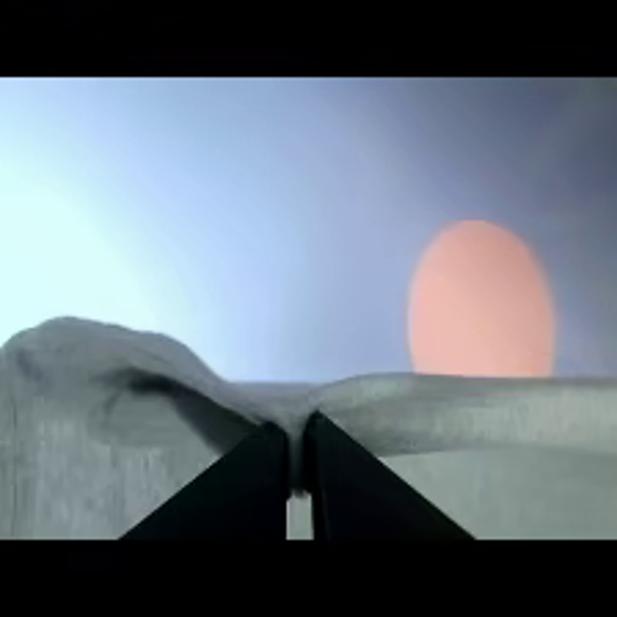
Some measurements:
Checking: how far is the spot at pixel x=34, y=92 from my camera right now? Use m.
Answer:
0.343 m.
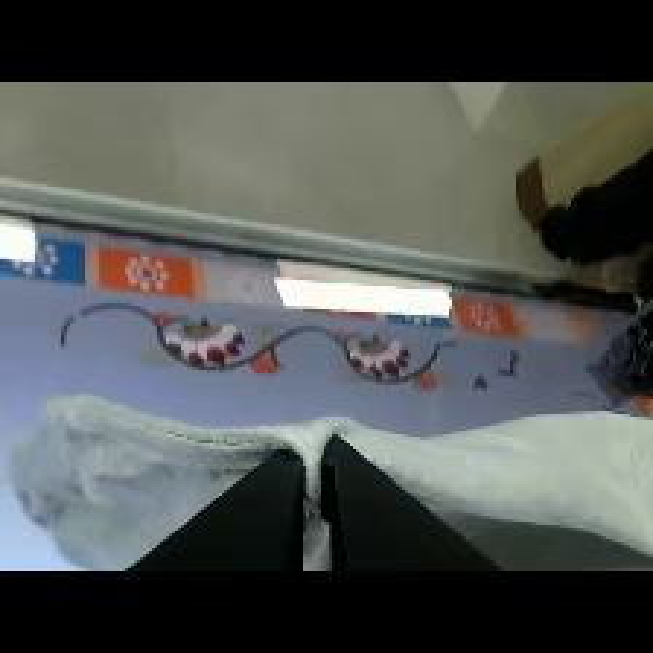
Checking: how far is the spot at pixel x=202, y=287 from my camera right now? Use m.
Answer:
1.001 m.
